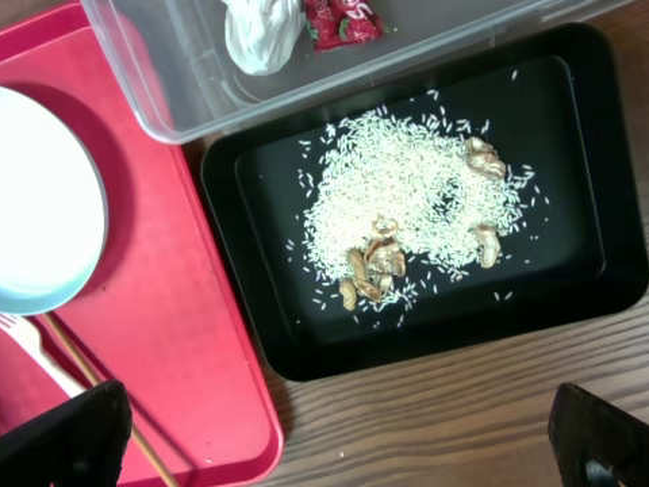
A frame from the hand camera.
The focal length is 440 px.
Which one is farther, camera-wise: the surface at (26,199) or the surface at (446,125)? the surface at (26,199)
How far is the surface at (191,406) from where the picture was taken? ~391mm
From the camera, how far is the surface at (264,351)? ~333mm
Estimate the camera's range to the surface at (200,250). ~358mm
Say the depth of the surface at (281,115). ~316mm
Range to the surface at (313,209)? ~336mm
